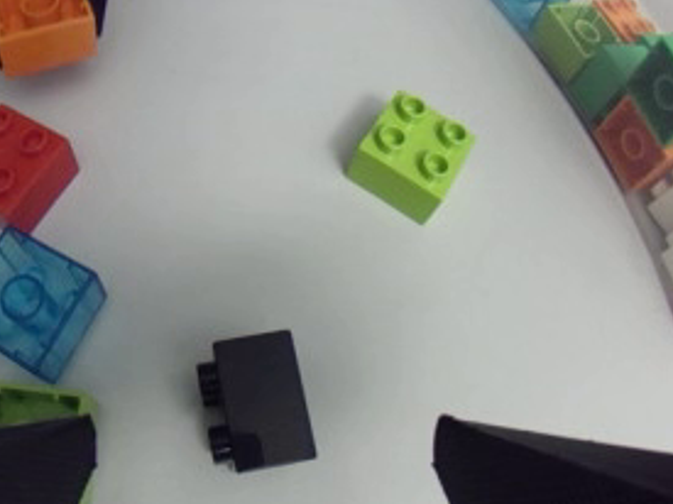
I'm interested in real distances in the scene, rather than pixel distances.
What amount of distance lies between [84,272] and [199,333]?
0.129 feet

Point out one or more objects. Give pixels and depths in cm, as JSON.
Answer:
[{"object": "black brick", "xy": [258, 400], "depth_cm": 12.4}]

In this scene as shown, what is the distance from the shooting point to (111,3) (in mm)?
201

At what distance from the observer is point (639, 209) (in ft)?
0.686

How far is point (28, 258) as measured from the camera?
0.447ft

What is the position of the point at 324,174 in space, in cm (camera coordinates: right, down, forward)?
(-0.4, -2.6, 18.7)

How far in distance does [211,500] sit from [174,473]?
13 millimetres

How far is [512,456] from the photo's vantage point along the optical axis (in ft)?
0.253

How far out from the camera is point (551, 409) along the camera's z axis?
6.79 inches

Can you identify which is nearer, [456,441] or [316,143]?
[456,441]

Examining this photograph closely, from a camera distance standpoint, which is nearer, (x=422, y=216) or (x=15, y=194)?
(x=15, y=194)

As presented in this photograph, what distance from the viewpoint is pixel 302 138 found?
7.54 inches

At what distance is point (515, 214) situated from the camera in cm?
19.9

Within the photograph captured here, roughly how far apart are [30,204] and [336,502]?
0.127m

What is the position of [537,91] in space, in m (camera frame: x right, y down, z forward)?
(0.090, -0.071, 0.229)

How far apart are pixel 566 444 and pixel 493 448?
1.4cm

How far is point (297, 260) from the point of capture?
17.3 centimetres

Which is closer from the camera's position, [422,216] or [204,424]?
[204,424]
